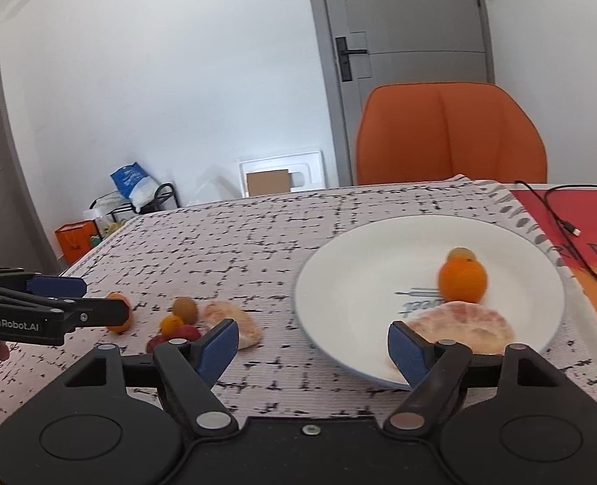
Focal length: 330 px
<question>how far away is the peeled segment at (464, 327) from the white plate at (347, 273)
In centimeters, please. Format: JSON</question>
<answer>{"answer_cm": 11.5}</answer>
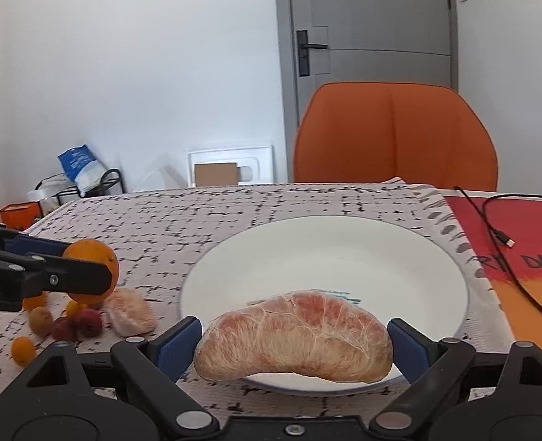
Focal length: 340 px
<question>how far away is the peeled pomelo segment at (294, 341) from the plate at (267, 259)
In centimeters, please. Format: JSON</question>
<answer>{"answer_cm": 18.5}</answer>
